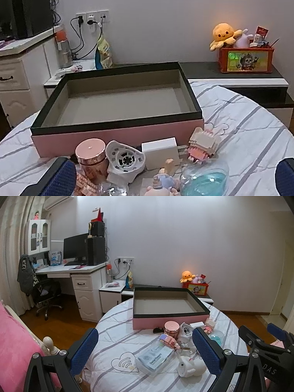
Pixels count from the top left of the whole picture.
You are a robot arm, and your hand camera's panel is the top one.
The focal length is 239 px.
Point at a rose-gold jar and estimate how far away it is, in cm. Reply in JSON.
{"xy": [90, 156], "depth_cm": 29.2}
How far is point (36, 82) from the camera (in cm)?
125.8
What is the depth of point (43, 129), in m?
0.334
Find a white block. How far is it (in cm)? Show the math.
Position in the image: (160, 148)
Edge pixels: (145, 156), (177, 150)
Span in the image = sqrt((177 - 145)**2 + (156 - 150)**2) = 33 px
Physical span ~ 4.7 cm
Depth = focal length * physical span / span in the image = 239 * 4.7 / 33 = 34.0 cm
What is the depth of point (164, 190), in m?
0.257
